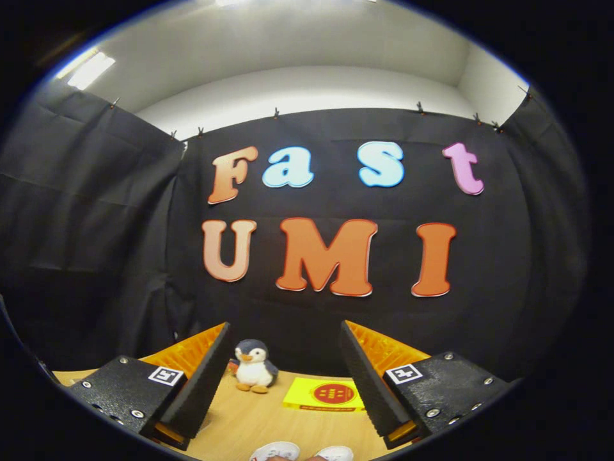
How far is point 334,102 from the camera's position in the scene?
102.9 centimetres

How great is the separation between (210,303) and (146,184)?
846 millimetres

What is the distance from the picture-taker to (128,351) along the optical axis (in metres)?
0.575

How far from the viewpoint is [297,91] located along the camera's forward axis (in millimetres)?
1114

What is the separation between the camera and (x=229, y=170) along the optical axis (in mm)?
998

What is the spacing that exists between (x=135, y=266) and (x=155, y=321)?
35.2cm

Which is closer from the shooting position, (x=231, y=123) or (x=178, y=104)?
(x=231, y=123)

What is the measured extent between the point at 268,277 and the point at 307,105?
1.129 m

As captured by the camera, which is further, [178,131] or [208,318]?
[178,131]

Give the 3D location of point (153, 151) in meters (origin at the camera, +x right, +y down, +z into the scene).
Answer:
(-0.922, -0.580, 0.952)

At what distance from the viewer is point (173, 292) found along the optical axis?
3.031ft

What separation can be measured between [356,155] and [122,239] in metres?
1.200

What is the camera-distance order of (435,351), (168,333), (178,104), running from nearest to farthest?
(435,351), (168,333), (178,104)

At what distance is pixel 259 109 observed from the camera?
1135 mm

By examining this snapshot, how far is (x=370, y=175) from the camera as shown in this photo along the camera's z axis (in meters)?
0.798

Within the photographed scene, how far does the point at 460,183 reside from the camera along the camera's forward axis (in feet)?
2.267

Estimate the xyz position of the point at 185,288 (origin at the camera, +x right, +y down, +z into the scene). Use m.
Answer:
(-0.642, 0.353, 0.947)
